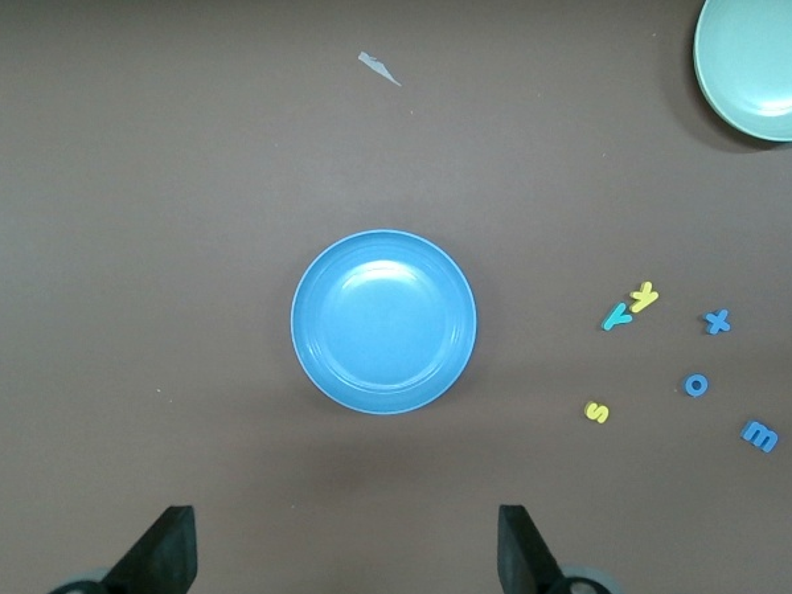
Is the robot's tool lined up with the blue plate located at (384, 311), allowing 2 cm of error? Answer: No
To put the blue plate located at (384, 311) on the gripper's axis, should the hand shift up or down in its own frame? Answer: Move up.
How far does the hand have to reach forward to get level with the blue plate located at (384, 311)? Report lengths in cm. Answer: Around 40 cm to go.
